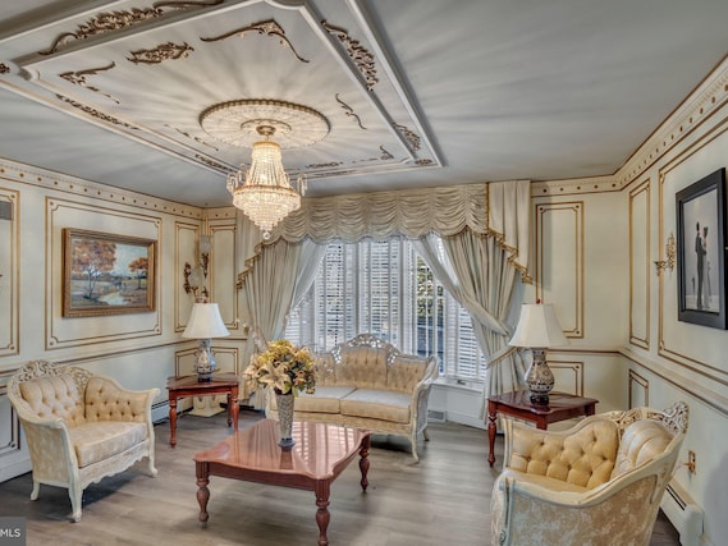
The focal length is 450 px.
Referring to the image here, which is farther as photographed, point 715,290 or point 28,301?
point 28,301

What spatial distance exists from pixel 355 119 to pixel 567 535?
2.35 metres

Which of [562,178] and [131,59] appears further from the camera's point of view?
[562,178]

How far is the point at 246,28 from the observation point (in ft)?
5.56

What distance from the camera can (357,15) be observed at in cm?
160

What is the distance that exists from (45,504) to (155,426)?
1692 mm

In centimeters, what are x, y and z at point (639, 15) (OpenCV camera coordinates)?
(98, -92, 164)

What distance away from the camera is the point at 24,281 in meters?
3.50

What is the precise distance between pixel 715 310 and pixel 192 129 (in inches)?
122

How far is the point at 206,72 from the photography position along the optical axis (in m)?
2.03

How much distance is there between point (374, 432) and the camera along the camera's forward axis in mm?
3866

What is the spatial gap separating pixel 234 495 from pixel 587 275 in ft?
11.5

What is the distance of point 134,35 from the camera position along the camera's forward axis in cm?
170

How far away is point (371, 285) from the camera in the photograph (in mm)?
5027

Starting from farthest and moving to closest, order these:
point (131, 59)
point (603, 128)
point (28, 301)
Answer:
point (28, 301) → point (603, 128) → point (131, 59)

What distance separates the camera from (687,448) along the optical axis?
2.68m

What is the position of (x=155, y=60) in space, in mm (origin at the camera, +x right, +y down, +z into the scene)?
(-915, -930, 1920)

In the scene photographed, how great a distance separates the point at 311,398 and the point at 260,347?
48.9 inches

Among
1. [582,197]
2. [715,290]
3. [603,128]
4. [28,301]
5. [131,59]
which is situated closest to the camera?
[131,59]

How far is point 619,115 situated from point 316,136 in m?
1.80

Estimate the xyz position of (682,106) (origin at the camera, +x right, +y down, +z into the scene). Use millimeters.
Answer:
(1730, -905, 2501)

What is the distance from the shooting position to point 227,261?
17.8ft

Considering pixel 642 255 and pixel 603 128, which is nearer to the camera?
pixel 603 128
